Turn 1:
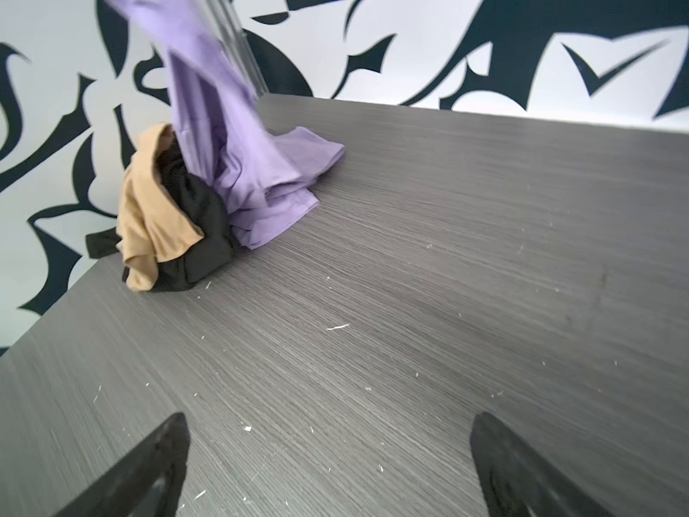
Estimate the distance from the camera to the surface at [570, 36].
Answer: 328 mm
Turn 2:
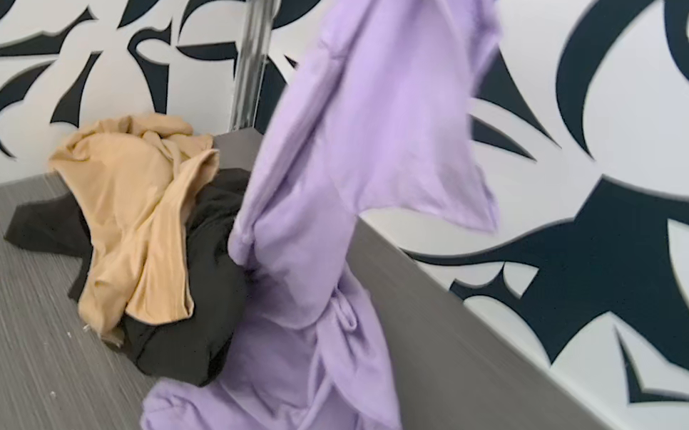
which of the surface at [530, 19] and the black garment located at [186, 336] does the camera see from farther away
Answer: The surface at [530, 19]
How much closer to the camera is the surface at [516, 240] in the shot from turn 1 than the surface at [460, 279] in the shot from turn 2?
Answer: 337 mm
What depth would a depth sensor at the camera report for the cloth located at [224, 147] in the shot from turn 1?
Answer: 350 mm
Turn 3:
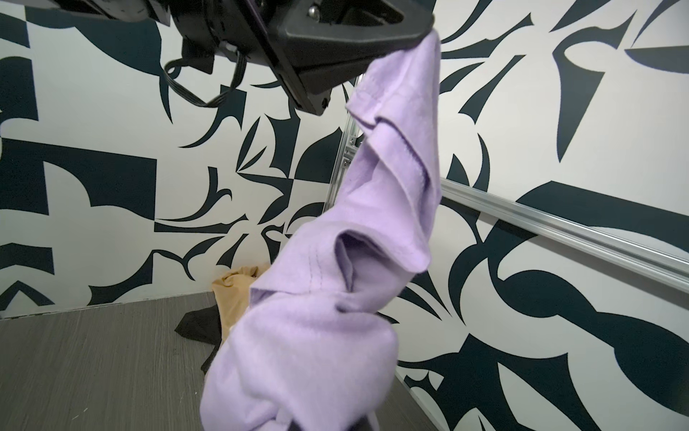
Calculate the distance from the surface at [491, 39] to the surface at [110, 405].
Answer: 843 mm
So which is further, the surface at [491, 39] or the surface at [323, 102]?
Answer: The surface at [491, 39]
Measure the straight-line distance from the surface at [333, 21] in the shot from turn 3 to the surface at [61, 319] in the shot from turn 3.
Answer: 665 mm
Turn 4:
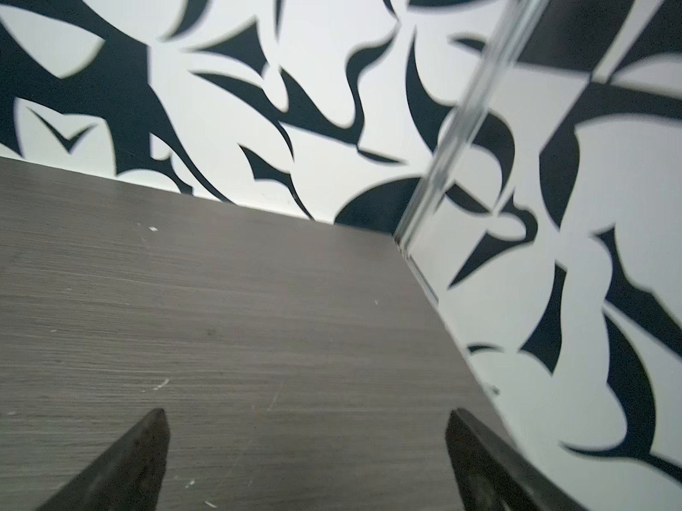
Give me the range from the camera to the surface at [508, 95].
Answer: 449 mm
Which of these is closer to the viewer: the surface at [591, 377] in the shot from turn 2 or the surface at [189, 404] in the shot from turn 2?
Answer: The surface at [189, 404] in the shot from turn 2
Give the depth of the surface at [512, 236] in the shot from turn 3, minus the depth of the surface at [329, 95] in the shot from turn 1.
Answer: -163 mm
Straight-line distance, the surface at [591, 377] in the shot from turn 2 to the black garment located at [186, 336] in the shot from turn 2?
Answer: 412 mm
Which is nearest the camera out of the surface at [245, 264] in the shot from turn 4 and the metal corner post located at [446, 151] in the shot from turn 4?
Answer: The surface at [245, 264] in the shot from turn 4
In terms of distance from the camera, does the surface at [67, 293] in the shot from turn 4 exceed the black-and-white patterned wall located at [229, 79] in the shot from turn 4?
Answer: No
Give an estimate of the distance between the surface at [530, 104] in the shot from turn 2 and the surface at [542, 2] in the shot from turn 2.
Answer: 89 mm
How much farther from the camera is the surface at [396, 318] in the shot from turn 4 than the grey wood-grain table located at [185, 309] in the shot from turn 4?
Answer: 101 mm
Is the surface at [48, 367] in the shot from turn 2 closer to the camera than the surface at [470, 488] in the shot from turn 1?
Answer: No
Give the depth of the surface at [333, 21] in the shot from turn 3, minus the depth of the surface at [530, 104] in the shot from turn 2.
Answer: -384 mm
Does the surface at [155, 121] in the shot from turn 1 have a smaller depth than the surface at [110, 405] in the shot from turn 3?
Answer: No
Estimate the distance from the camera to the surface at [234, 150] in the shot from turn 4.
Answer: 455 mm
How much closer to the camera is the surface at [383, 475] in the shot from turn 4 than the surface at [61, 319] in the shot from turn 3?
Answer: 239 mm
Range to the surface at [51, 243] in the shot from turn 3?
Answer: 482 mm
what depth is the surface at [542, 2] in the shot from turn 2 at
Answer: 498 mm
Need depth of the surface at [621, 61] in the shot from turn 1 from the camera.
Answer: 322 mm
